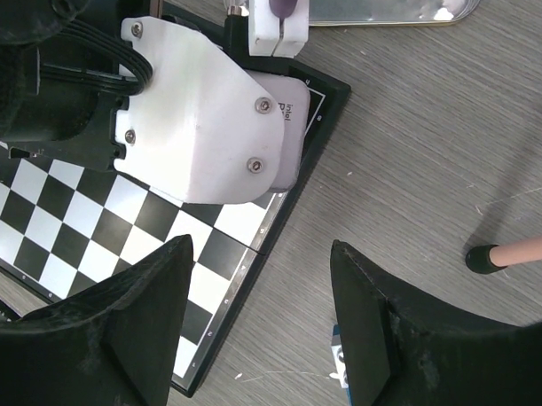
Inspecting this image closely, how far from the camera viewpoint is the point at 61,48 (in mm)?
134

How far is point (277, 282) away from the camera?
31.5 cm

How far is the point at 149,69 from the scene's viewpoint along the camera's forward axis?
13.6cm

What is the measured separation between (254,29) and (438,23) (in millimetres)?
226

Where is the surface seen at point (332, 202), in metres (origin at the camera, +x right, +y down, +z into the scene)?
(0.048, 0.000, 0.301)

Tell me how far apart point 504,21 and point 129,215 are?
0.320 metres

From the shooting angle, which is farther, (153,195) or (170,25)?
(153,195)

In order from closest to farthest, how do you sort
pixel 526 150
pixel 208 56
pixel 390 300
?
pixel 390 300, pixel 208 56, pixel 526 150

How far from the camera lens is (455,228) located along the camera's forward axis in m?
0.284

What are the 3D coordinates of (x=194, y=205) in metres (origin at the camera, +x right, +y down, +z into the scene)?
(-0.061, 0.002, 0.309)

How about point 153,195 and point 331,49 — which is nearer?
point 331,49

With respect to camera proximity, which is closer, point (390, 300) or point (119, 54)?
point (390, 300)

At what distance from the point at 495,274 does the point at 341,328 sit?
0.684 feet

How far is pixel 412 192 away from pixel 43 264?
0.324m

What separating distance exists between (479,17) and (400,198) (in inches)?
5.47

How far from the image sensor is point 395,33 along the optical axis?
28.4 centimetres

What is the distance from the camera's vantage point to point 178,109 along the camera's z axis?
128 millimetres

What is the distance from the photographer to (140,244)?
1.053ft

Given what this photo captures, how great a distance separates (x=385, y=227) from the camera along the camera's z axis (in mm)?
294

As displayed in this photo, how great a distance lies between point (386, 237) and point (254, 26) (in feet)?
0.737

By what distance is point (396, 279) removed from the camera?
0.102 metres

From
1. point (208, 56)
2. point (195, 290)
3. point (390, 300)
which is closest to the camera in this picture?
point (390, 300)

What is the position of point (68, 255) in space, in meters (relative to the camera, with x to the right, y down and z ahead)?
(-0.180, 0.047, 0.337)
